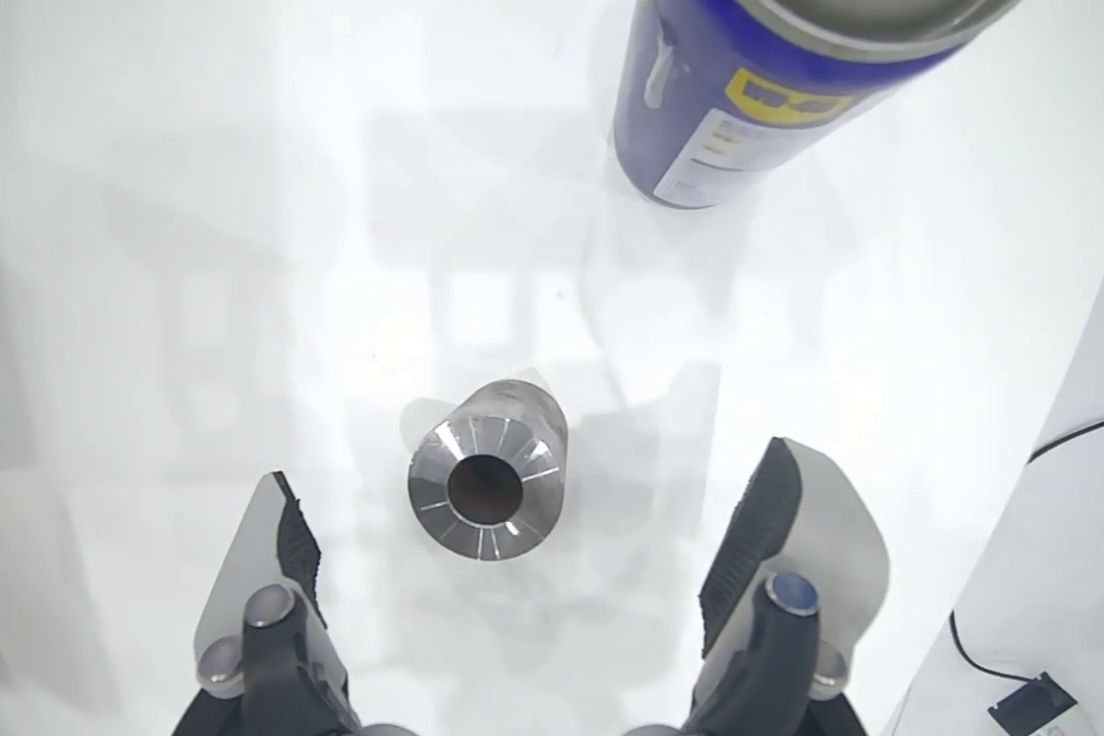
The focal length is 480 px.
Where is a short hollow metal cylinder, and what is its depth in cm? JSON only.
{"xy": [485, 492], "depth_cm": 12.0}
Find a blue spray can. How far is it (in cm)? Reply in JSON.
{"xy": [762, 52], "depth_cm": 5.2}
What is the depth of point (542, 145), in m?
0.133
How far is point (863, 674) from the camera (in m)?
0.176
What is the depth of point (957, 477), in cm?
15.0
